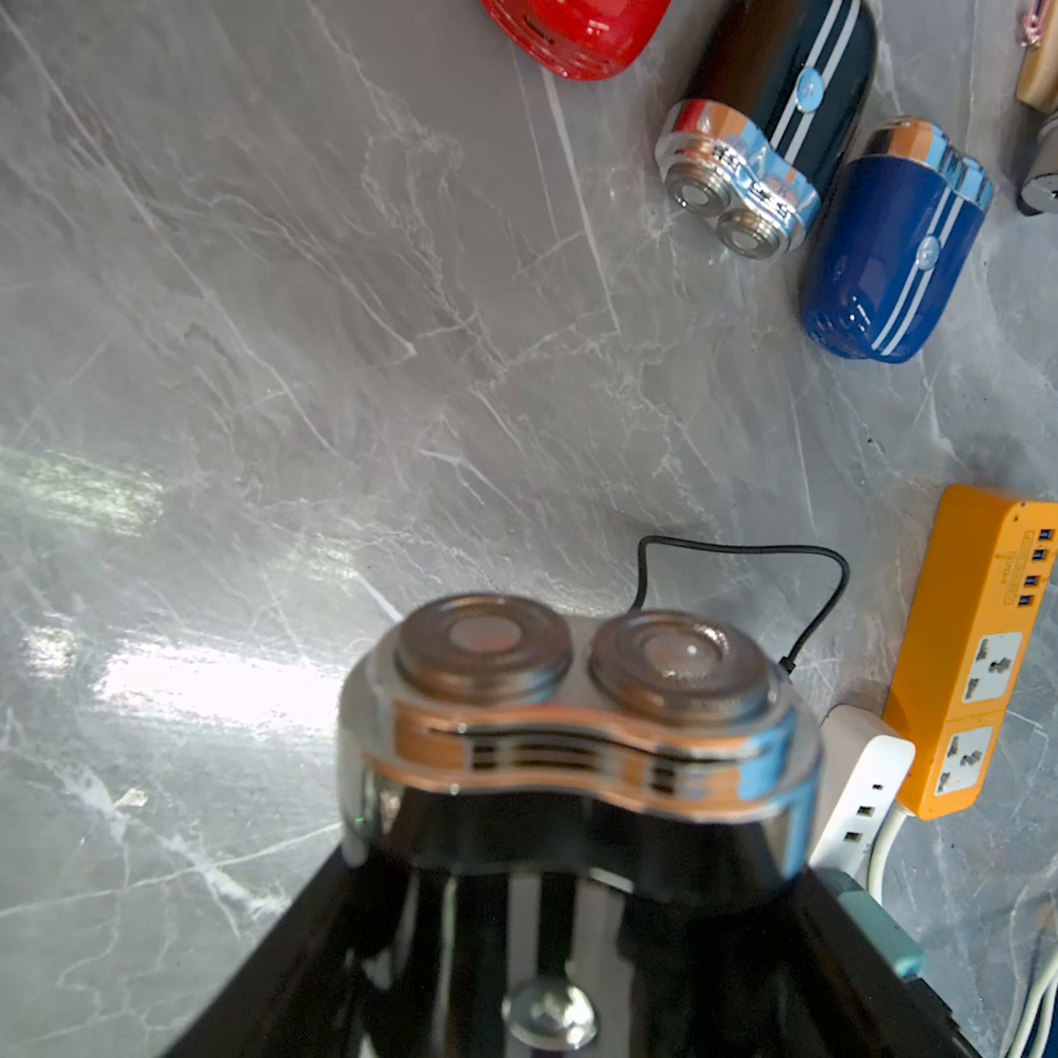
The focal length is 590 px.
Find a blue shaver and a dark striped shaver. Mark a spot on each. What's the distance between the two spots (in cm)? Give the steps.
Blue shaver: pixel (905, 218), depth ≈ 19.8 cm
Dark striped shaver: pixel (752, 141), depth ≈ 16.7 cm
Gap in the image plane ≈ 6.1 cm
Depth gap = 19.8 - 16.7 = 3.1 cm
Distance = √(gap in the image plane² + depth gap²) = √(6.1² + 3.1²) = 6.8 cm
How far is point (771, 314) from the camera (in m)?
0.224
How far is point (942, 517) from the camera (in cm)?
28.8
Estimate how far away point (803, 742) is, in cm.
6.4
